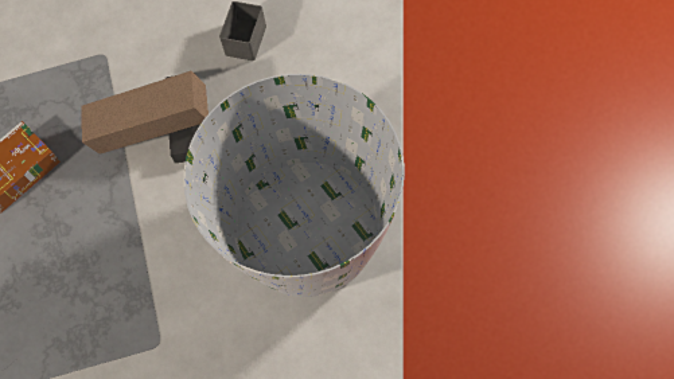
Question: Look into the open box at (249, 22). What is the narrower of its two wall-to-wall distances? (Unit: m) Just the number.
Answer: 0.043

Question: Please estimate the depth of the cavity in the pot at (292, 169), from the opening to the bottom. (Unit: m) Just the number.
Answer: 0.185

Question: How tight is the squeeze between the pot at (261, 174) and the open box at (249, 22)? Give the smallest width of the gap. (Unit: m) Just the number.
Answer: 0.164

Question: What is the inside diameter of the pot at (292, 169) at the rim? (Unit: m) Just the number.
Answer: 0.240

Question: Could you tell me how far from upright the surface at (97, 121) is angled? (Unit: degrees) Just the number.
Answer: 75

